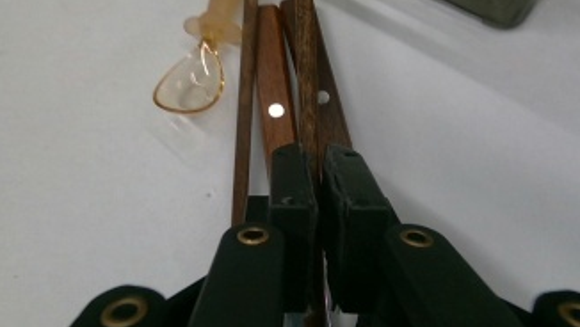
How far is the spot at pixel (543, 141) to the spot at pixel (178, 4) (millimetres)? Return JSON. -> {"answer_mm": 176}
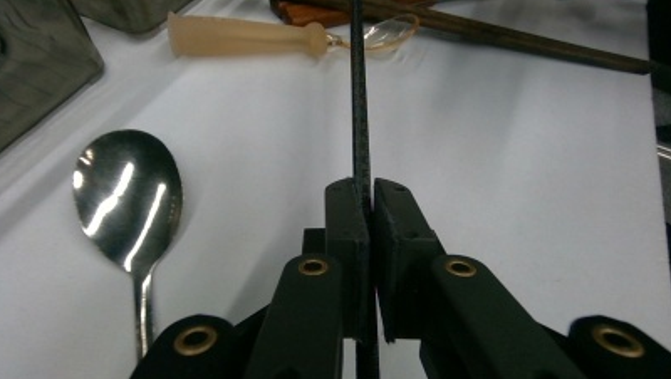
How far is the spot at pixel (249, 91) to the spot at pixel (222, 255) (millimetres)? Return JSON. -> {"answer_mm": 85}
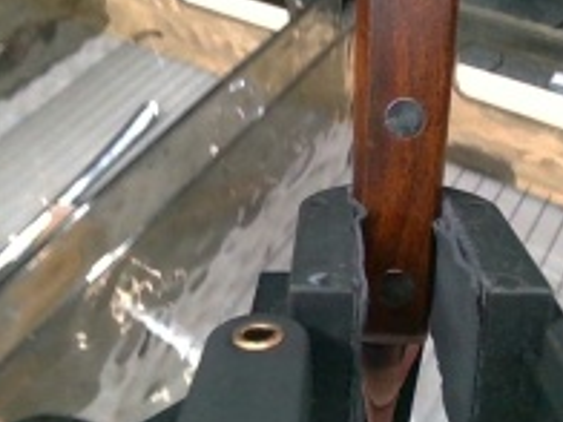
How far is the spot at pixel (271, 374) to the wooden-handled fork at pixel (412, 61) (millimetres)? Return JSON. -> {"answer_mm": 46}
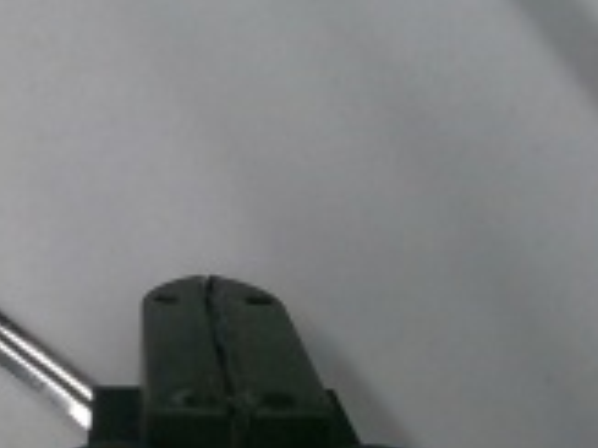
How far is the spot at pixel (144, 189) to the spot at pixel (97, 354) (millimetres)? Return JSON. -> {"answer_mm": 26}
